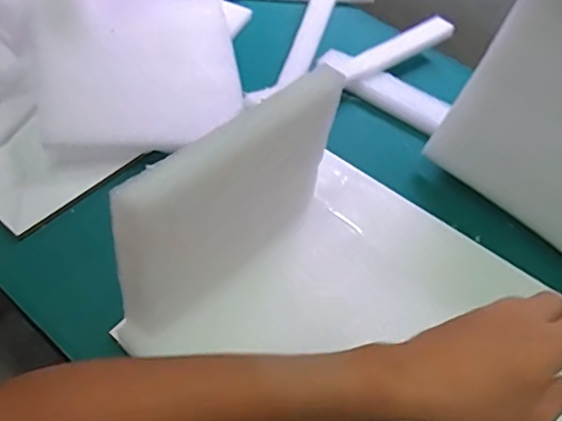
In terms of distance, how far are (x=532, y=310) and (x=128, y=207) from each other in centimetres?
24.5

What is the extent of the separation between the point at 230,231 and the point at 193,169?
8.8cm

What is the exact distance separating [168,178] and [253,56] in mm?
413

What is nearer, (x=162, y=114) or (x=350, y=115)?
(x=162, y=114)

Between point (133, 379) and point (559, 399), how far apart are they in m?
0.245

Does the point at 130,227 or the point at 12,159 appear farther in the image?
the point at 12,159

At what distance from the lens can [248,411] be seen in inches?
12.32

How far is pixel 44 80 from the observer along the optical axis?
1.977ft

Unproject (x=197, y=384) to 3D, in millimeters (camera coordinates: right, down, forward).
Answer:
(-46, 96, 312)

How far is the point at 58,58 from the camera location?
60.4 centimetres

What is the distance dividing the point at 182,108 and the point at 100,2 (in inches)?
5.75

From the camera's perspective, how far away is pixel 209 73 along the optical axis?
0.618 metres

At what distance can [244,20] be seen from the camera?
760mm

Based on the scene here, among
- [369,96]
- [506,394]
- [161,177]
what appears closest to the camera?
[506,394]

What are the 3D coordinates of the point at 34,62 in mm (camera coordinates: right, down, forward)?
(-267, -161, 608)

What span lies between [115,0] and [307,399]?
0.487m

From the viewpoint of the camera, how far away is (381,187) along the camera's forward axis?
23.30 inches

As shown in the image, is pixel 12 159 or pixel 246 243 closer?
pixel 246 243

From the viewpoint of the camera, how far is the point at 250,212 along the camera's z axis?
439 mm

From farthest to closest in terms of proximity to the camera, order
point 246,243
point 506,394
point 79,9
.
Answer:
point 79,9, point 246,243, point 506,394

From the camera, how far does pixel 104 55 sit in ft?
1.980

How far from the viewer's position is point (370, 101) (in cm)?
70.7

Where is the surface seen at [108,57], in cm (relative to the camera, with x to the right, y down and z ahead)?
(-18.4, -16.2, 60.4)
